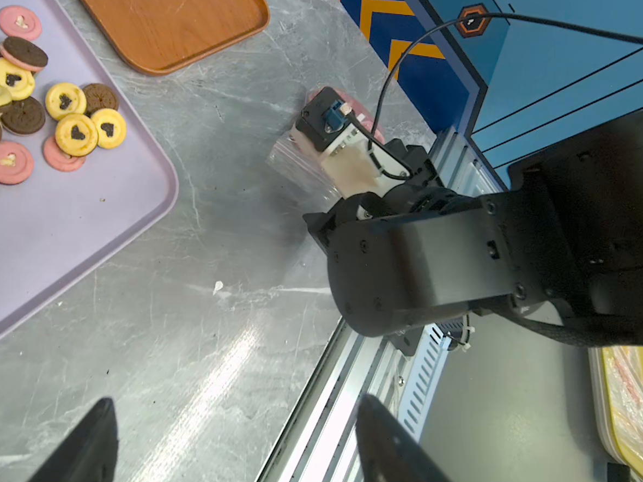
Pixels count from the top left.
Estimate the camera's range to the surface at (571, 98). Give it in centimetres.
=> Around 61.2 cm
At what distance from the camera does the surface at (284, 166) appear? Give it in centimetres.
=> Around 38.4 cm
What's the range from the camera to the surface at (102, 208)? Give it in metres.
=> Around 0.259 m
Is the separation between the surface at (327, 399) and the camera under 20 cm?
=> No
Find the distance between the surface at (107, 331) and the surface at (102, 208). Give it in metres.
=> Around 0.089 m
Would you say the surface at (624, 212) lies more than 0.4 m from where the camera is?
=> No
